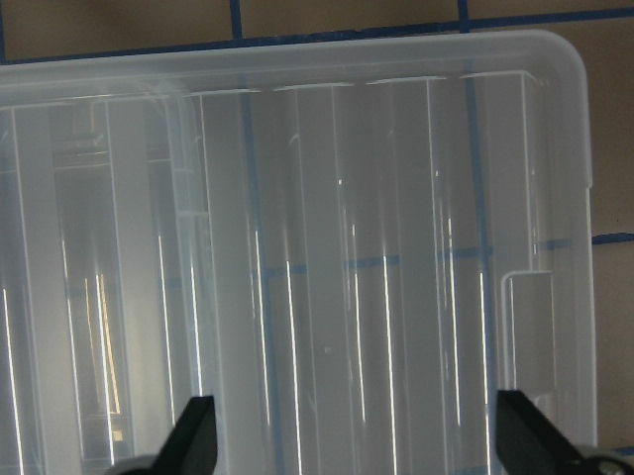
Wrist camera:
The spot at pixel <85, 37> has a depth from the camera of 0.462 metres.
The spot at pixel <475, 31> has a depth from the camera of 0.481 metres.
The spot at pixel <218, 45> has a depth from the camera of 0.469 metres.
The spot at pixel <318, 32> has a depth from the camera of 0.474 metres.
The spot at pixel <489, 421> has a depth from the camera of 0.499 metres.
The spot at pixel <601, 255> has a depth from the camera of 0.495 metres.
